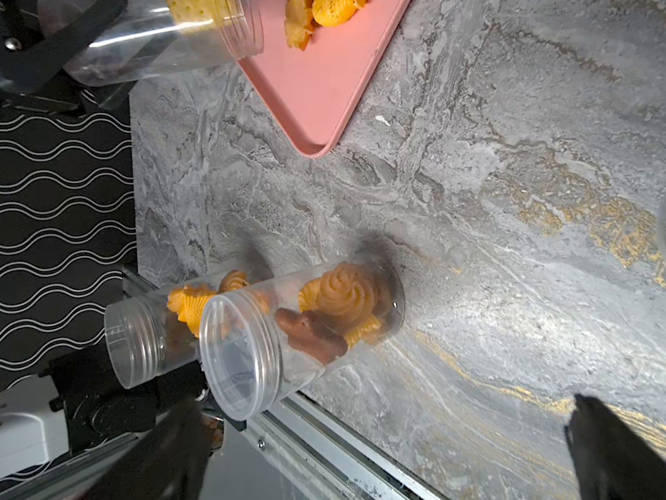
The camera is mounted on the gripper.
Q: By how much should the gripper move forward to bring its tips level with the jar seen at [293, 327]?
A: 0.115 m
Q: Quick one: lateral offset from the jaws to the jar seen at [293, 327]?
A: 0.058 m to the left
